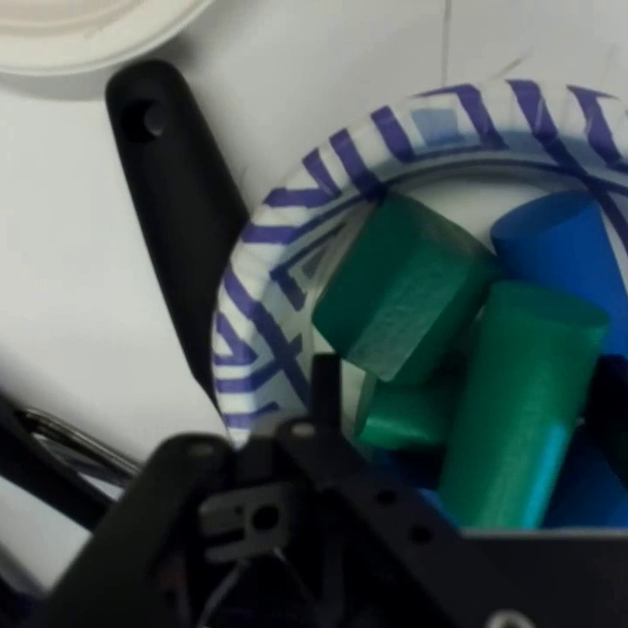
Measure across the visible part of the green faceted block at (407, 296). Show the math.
True size ≈ 3.8 cm
Edge pixels: (345, 257), (462, 331)
Apparent size = √((462 - 345)² + (331 - 257)²) = 138 px
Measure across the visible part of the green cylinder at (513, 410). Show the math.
True size ≈ 2.9 cm
Edge pixels: (463, 394), (572, 429)
Apparent size = √((572 - 463)² + (429 - 394)²) = 114 px
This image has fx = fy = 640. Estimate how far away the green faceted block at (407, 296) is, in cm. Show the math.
Distance = focal length × true size / apparent size = 640 × 3.8 / 138 = 17.6 cm
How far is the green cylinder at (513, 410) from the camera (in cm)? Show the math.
Distance = focal length × true size / apparent size = 640 × 2.9 / 114 = 16.3 cm
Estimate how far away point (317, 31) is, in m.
0.18
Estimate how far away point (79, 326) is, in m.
0.23
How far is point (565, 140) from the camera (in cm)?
15.5
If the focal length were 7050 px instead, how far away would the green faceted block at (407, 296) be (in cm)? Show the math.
Distance = focal length × true size / apparent size = 7050 × 3.8 / 138 = 194.1 cm
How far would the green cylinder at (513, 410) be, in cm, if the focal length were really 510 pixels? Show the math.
Distance = focal length × true size / apparent size = 510 × 2.9 / 114 = 13.0 cm
